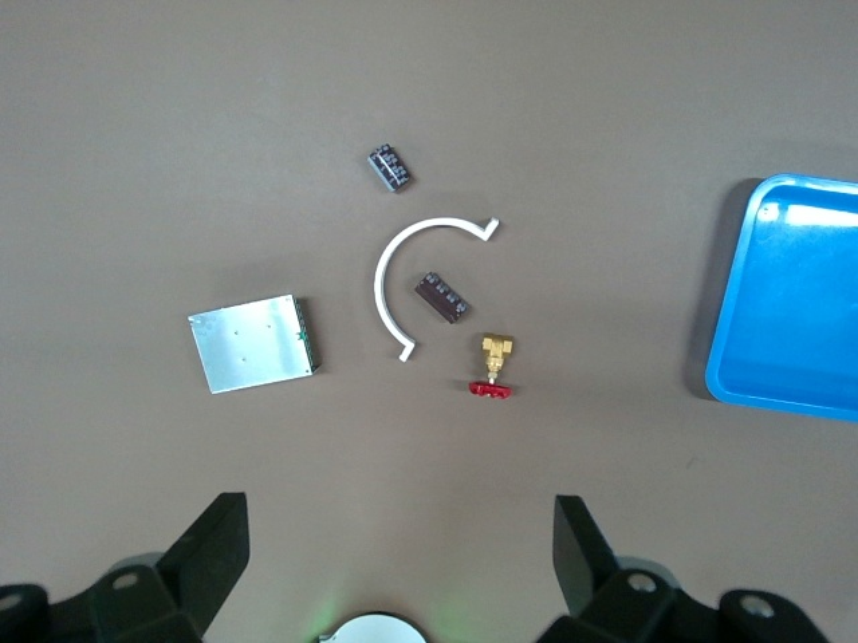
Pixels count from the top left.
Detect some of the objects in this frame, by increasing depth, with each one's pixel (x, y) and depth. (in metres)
1. white curved plastic hook: [483, 233], 0.590 m
2. brass valve: [496, 348], 0.610 m
3. silver metal box: [248, 344], 0.616 m
4. blue plastic tray: [786, 339], 0.618 m

